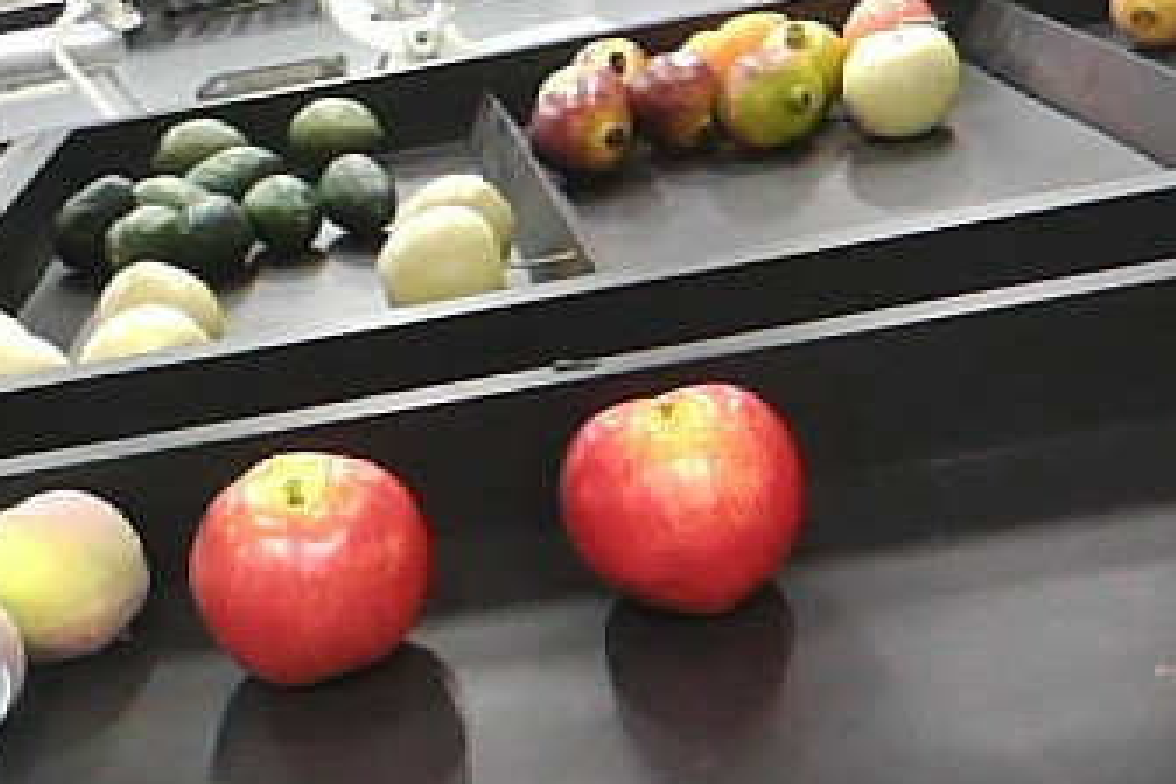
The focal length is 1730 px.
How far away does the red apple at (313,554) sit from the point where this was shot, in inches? The red apple at (313,554) sits about 26.5 in away.
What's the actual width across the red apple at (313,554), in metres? I'd say 0.096 m.
